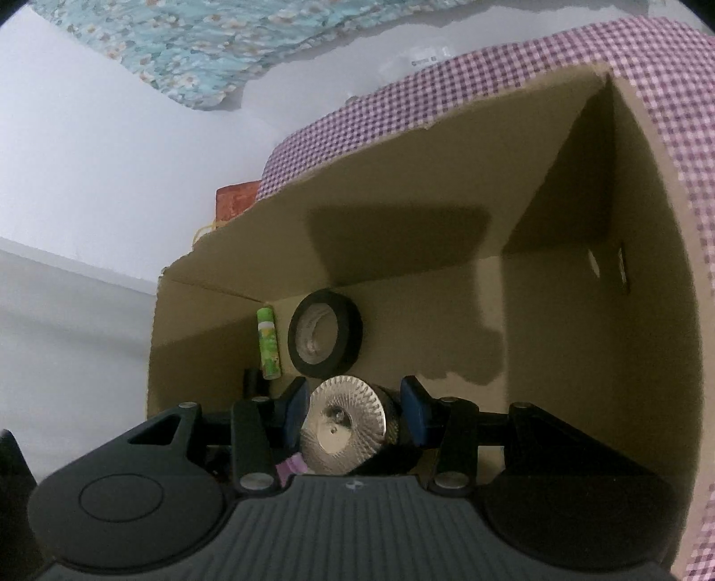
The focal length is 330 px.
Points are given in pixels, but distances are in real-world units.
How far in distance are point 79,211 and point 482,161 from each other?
819 millimetres

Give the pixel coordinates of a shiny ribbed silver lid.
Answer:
[342,430]

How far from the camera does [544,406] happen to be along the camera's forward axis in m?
0.140

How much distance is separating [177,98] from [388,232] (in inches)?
36.11

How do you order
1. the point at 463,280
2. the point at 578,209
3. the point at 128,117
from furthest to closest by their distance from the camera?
the point at 128,117 > the point at 463,280 > the point at 578,209

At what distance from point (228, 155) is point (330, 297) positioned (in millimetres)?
824

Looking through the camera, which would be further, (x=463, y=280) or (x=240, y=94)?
(x=240, y=94)

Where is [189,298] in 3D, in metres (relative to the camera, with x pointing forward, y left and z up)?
(0.256, 0.139, 0.005)

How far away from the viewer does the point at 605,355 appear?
12.4 cm

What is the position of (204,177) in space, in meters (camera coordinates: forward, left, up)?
(0.793, 0.408, 0.345)

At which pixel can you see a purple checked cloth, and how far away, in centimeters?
(536, 58), 16.5 centimeters

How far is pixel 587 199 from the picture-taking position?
103mm

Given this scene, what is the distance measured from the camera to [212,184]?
811 millimetres

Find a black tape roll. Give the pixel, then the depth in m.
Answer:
[325, 337], 0.242 m

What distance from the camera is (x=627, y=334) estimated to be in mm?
112

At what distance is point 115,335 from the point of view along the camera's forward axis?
0.891m

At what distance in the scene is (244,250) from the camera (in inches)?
7.36

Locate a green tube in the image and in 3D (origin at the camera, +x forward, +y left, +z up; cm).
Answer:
(267,342), at (28.0, 7.5, -3.2)

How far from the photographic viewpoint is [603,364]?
12.4 cm

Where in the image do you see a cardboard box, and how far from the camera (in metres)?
(402,214), 0.137 metres

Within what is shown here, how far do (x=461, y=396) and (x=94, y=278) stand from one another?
108.5cm

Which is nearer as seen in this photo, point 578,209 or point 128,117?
point 578,209
